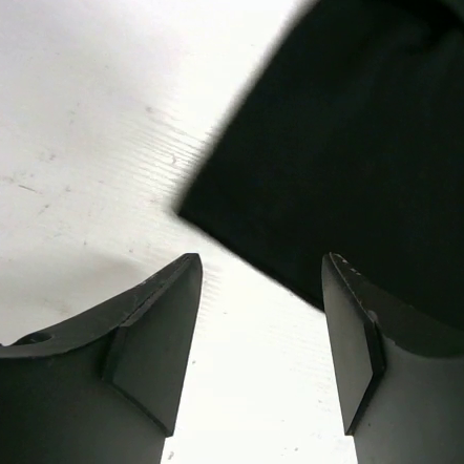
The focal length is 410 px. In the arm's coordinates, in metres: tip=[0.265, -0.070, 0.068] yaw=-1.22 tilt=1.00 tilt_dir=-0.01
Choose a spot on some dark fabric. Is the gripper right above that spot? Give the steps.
Dark fabric: pixel (423, 135)
Spot straight below the gripper: (205, 254)
Error right in the image: about 0.146 m
Error up in the image: about 0.072 m
Image right, in the arm's axes = (cos(yaw), sin(yaw)) = (cos(-1.22), sin(-1.22)) = (0.344, -0.939)
Image up, in the arm's axes = (-sin(yaw), cos(yaw)) = (0.939, 0.344)
Move = error right * image right + error up * image up = 0.146 * (0.344, -0.939) + 0.072 * (0.939, 0.344) = (0.118, -0.112) m
New position = tip + move = (0.265, -0.070) + (0.118, -0.112) = (0.383, -0.182) m
Distance to move = sqrt(0.118^2 + (-0.112)^2) = 0.163 m
Lined up (within 0.02 m)? 0.163 >= 0.02, so no
